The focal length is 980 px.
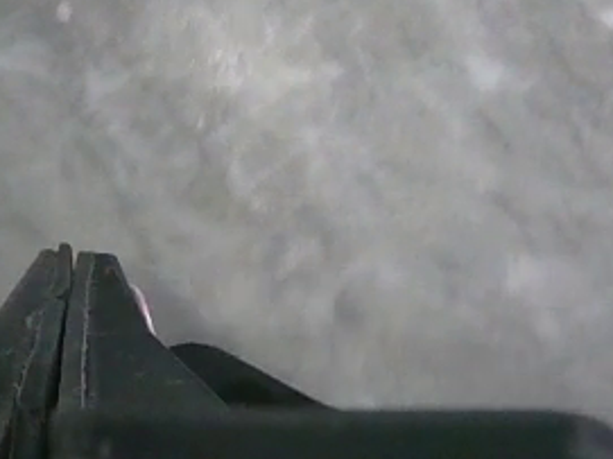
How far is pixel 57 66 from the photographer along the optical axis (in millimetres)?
162

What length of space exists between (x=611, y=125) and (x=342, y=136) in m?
0.049

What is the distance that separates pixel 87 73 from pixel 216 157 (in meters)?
0.026

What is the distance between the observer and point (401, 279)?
6.61 inches

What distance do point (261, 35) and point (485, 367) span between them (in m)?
0.067

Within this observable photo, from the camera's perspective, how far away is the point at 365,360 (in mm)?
163

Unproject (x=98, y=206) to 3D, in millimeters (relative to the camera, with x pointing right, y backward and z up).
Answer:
(-34, -158, 4)

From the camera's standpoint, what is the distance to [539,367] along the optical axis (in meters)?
0.170

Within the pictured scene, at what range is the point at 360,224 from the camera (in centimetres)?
16.9

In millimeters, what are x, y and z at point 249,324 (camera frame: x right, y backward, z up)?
(-10, -160, -15)

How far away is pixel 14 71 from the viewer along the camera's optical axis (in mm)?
160

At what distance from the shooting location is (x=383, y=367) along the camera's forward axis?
164mm

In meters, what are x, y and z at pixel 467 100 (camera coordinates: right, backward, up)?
(0.027, -0.179, 0.023)

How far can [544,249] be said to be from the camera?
17.5 cm

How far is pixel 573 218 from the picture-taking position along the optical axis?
0.585 feet

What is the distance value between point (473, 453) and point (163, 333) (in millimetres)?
124
